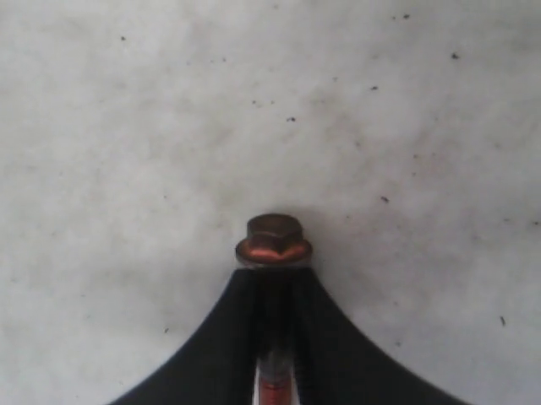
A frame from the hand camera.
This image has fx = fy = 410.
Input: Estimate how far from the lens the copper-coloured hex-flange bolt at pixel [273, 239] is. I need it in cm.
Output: I'd say 10.7 cm.
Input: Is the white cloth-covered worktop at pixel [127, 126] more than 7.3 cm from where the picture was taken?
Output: yes
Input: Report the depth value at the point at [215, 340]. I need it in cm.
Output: Around 8.0 cm.
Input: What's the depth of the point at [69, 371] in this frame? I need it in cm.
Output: Looks like 13.3 cm.
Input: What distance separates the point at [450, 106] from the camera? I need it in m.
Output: Depth: 0.107 m.
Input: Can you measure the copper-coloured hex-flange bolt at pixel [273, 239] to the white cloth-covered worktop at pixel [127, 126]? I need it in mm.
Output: Around 52 mm.
